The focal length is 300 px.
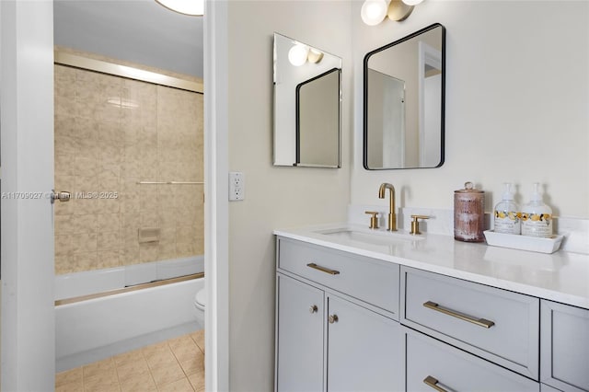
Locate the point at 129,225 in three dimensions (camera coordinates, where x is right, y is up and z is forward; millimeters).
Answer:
(-1600, -290, 2887)

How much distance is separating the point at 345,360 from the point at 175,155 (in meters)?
2.69

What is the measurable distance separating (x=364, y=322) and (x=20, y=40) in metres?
1.55

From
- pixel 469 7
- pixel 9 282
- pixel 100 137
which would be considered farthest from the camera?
pixel 100 137

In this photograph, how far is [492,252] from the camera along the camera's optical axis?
3.36 ft

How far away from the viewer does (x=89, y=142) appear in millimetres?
2654

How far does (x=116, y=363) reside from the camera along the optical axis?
185 centimetres

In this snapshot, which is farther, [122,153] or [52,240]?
[122,153]

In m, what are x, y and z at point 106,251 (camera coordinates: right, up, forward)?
(-1.74, -0.51, 2.76)

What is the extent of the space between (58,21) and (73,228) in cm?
163

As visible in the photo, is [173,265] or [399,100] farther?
[173,265]

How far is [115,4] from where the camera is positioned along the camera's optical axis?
6.53ft

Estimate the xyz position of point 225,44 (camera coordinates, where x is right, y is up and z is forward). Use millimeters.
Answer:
(-293, 646, 1272)

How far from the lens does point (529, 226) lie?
1051mm

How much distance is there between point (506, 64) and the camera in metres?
1.19

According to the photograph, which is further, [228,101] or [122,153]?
[122,153]

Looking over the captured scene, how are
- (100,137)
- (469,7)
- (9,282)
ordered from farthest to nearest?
(100,137)
(469,7)
(9,282)

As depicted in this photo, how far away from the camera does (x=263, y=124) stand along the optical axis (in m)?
1.42

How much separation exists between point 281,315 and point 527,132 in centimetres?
128

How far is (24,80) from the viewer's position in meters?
1.06

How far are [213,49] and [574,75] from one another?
134 centimetres

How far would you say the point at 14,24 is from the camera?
995mm

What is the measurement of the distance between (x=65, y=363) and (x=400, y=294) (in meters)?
2.03
